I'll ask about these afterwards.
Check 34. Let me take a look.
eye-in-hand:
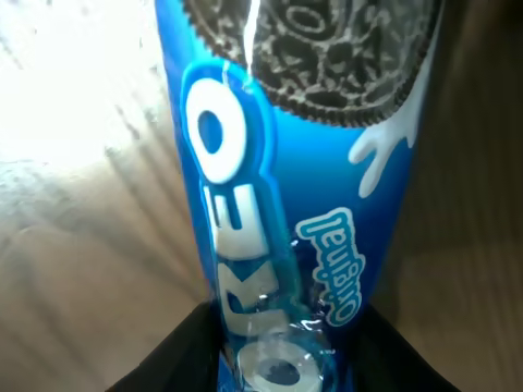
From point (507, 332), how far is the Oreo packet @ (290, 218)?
~12cm
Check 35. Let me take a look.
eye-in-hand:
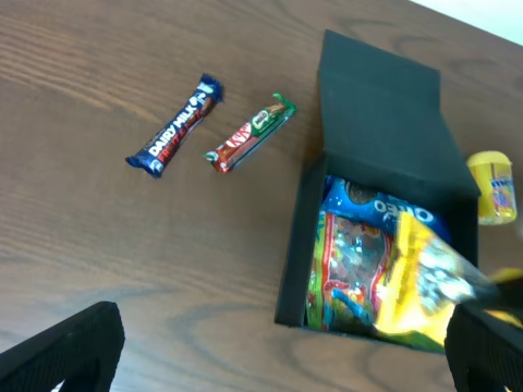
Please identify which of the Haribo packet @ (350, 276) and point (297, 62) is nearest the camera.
The Haribo packet @ (350, 276)
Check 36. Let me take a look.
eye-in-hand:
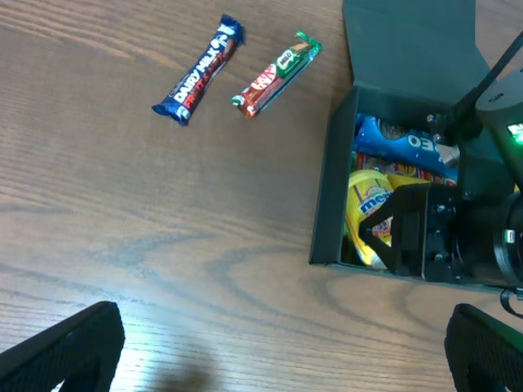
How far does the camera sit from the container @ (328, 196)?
~37cm
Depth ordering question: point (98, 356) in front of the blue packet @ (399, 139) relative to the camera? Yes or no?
Yes
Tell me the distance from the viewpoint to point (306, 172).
~41cm
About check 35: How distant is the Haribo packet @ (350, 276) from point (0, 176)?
~38cm
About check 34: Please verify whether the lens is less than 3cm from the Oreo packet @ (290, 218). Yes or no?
No
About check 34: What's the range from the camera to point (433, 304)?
~12cm
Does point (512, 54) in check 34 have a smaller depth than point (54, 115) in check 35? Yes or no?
Yes
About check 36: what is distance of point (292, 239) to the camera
~39cm
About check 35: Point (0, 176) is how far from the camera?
~37cm
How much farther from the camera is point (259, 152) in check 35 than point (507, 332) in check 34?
31cm
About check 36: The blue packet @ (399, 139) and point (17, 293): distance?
~41cm
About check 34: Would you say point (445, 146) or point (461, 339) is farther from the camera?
Point (461, 339)
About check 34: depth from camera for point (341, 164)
~5cm
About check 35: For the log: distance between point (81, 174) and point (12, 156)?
~7cm
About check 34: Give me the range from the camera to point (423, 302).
~12cm
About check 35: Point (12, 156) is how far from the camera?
~38cm
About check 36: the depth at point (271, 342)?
~37cm
